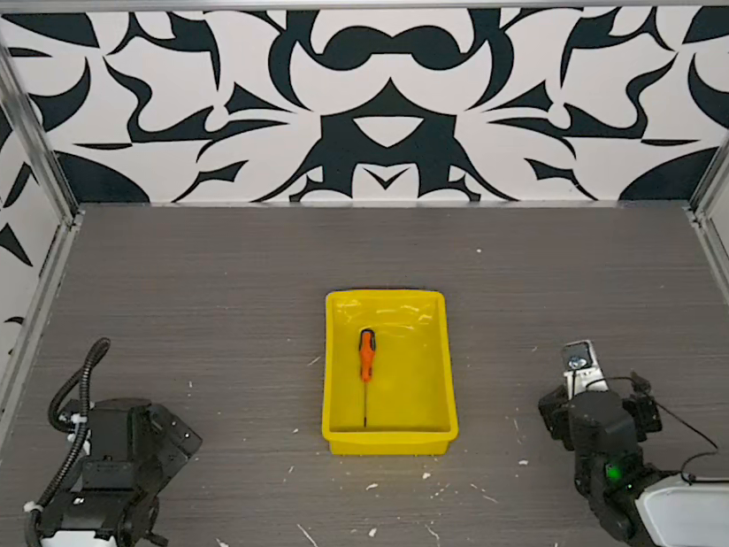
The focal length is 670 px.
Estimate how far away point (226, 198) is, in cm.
127.0
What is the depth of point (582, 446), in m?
0.739
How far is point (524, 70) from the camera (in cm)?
107.7
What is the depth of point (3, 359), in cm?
108.2
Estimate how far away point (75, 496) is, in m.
0.615
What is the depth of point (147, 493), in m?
0.657
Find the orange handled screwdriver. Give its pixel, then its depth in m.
(366, 343), 1.018 m
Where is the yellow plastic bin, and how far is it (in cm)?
(387, 383), 99.6 cm
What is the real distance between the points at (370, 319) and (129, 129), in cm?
52.8
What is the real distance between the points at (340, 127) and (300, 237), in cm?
23.6
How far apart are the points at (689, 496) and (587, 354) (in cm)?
23.5
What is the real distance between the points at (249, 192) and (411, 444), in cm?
59.7
